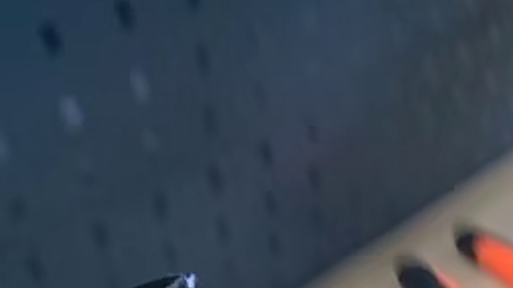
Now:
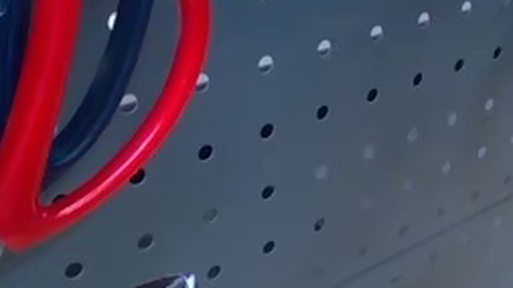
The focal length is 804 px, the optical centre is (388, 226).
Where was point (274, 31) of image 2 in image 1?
out of view
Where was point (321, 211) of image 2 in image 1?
[202, 41]
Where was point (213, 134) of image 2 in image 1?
out of view
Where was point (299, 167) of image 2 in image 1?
out of view
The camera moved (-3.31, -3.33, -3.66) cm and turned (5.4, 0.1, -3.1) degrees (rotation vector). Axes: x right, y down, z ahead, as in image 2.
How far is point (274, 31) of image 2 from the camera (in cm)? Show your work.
Same point in image 1: out of view, so can't triangulate
Depth by eye ≈ 24.2 cm
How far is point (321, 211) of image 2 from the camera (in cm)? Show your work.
Same point in image 1: (202, 41)
Lens distortion: small
Without the rotation = (202, 41) rotated by (-5.4, -0.1, 3.1) degrees = (212, 110)
Parallax in x = 212 − 321 = -109 px
Pixels from centre = 212 − 388 = -176 px
Depth = (focal length × move right − pixels from centre × move ahead) / parallax = (804 × (-3.31) − (-176) × (-3.66)) / (-109) = (-2661.24 − 644.16) / (-109) = -3305.4 / (-109) = 30.3 cm
